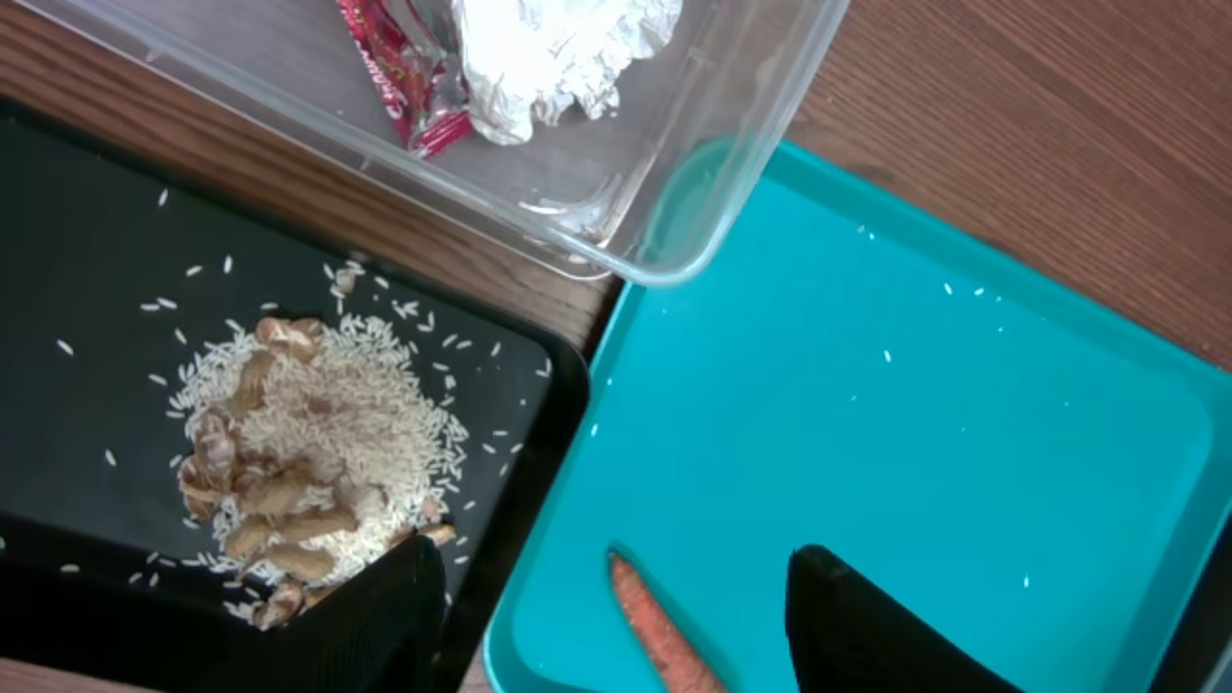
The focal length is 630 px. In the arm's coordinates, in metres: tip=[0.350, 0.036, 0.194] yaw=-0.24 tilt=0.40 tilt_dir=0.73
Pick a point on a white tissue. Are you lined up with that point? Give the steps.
White tissue: at (549, 49)
Going straight down, the gripper lands at: (514, 368)
Gap right in the picture ≈ 0.011 m
Gap up in the picture ≈ 0.126 m
Picture right, in the arm's axes = (cos(yaw), sin(yaw)) = (cos(-0.24), sin(-0.24)) = (0.971, -0.238)
Picture up, in the arm's axes = (-sin(yaw), cos(yaw)) = (0.238, 0.971)
Move = gap right × picture right + gap up × picture up = 0.011 × (0.971, -0.238) + 0.126 × (0.238, 0.971) = (0.041, 0.120) m
Target = tip + move = (0.350, 0.036) + (0.041, 0.120) = (0.391, 0.156) m
Distance to move = √(0.041² + 0.120²) = 0.127 m
Lined up (within 0.02 m)? 0.127 ≥ 0.02, so no
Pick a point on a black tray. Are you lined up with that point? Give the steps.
Black tray: at (108, 228)
Going straight down, the gripper lands at: (514, 368)
Gap right in the picture ≈ -0.155 m
Gap up in the picture ≈ 0.059 m
Picture right, in the arm's axes = (cos(yaw), sin(yaw)) = (cos(-0.24), sin(-0.24)) = (0.971, -0.238)
Picture up, in the arm's axes = (-sin(yaw), cos(yaw)) = (0.238, 0.971)
Move = gap right × picture right + gap up × picture up = -0.155 × (0.971, -0.238) + 0.059 × (0.238, 0.971) = (-0.136, 0.094) m
Target = tip + move = (0.350, 0.036) + (-0.136, 0.094) = (0.214, 0.130) m
Distance to move = √((-0.136)² + 0.094²) = 0.165 m
Lined up (within 0.02 m)? 0.165 ≥ 0.02, so no
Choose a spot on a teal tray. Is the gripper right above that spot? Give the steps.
Teal tray: at (874, 401)
Going straight down, the gripper lands at: (514, 368)
Gap right in the picture ≈ 0.188 m
Gap up in the picture ≈ -0.023 m
Picture right, in the arm's axes = (cos(yaw), sin(yaw)) = (cos(-0.24), sin(-0.24)) = (0.971, -0.238)
Picture up, in the arm's axes = (-sin(yaw), cos(yaw)) = (0.238, 0.971)
Move = gap right × picture right + gap up × picture up = 0.188 × (0.971, -0.238) + (-0.023) × (0.238, 0.971) = (0.177, -0.067) m
Target = tip + move = (0.350, 0.036) + (0.177, -0.067) = (0.527, -0.031) m
Distance to move = √(0.177² + (-0.067)²) = 0.189 m
Lined up (within 0.02 m)? 0.189 ≥ 0.02, so no
